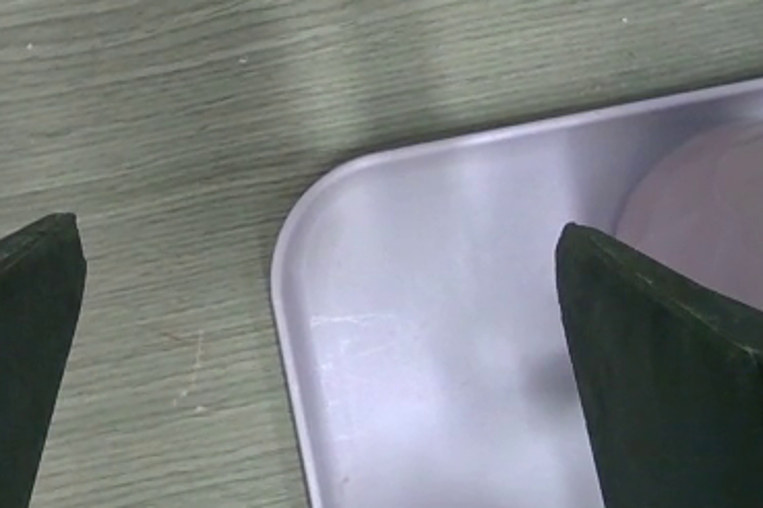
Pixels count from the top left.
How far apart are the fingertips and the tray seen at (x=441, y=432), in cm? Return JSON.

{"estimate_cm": 11.7}

